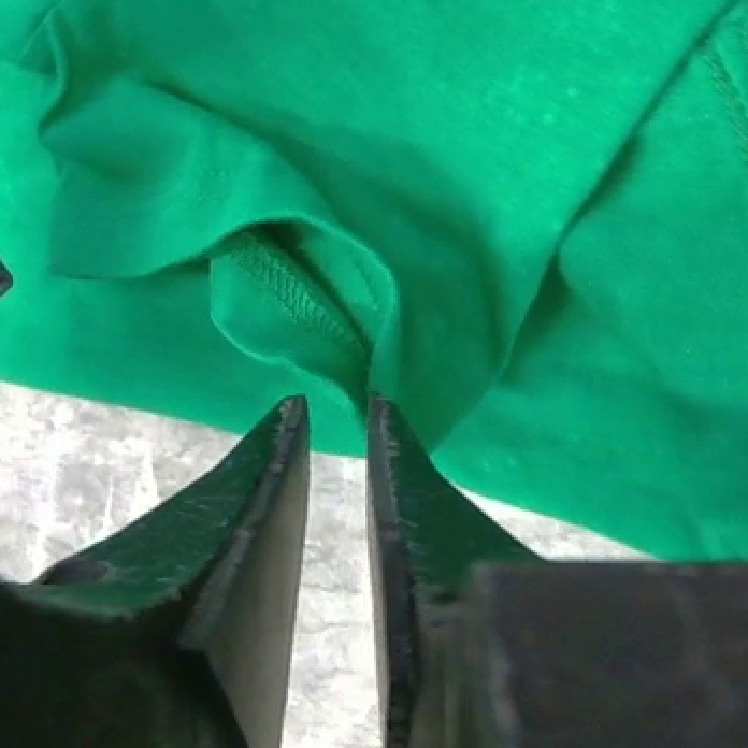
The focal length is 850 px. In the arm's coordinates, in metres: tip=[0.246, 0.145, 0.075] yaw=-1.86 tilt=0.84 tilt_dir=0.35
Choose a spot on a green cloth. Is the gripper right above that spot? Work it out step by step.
Green cloth: pixel (461, 108)
Going straight down, the gripper lands at: (448, 363)
Offset right in the image ≈ -0.002 m
Offset up in the image ≈ 0.054 m
Image right, in the arm's axes = (cos(yaw), sin(yaw)) = (cos(-1.86), sin(-1.86)) = (-0.285, -0.958)
Image up, in the arm's axes = (-sin(yaw), cos(yaw)) = (0.958, -0.285)
Move = offset right · image right + offset up · image up = -0.002 · (-0.285, -0.958) + 0.054 · (0.958, -0.285) = (0.052, -0.013) m
New position = tip + move = (0.246, 0.145) + (0.052, -0.013) = (0.298, 0.132) m
Distance to move = √(0.052² + (-0.013)²) = 0.054 m
Lined up (within 0.02 m)? 0.054 ≥ 0.02, so no
